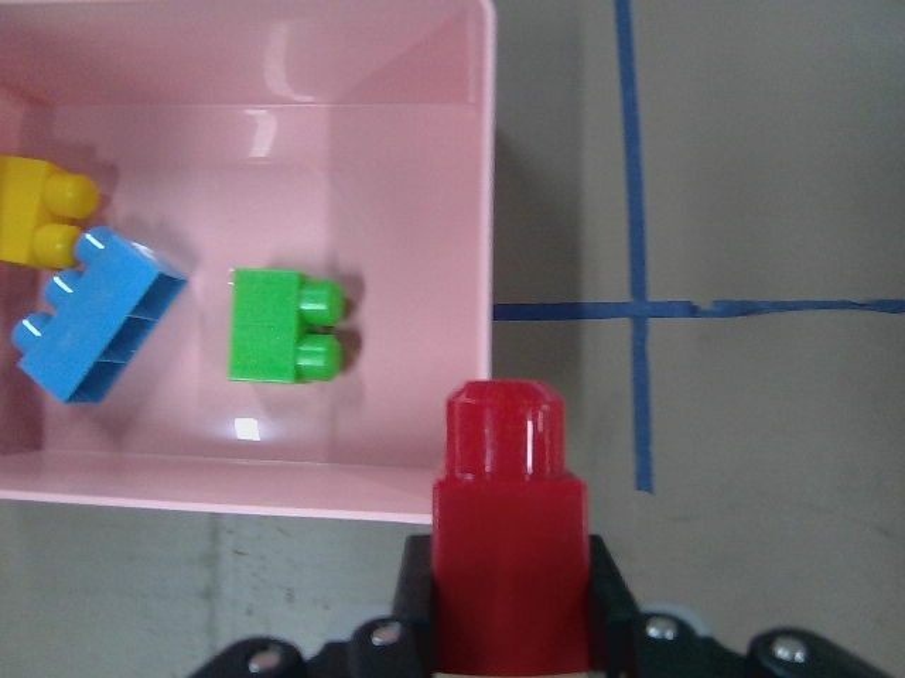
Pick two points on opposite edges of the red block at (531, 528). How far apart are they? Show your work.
True span: about 3.1 cm
Opposite edges: (434, 528), (586, 528)
Span in the image = 586 - 434 = 152 px
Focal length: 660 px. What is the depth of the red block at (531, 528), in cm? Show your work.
Depth = focal length * true span / span in the image = 660 * 3.1 / 152 = 13.5 cm
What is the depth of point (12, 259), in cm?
38.5
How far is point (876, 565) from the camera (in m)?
0.361
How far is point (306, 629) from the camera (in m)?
0.385
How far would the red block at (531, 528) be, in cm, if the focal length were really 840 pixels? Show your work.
Depth = focal length * true span / span in the image = 840 * 3.1 / 152 = 17.1 cm
